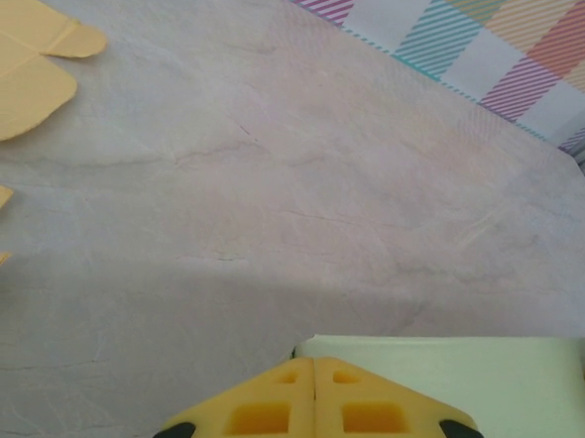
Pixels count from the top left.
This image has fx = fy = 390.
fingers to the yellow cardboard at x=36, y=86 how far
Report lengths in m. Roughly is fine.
0.24

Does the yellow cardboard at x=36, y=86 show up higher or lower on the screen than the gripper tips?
higher

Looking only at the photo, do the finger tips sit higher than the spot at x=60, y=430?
yes

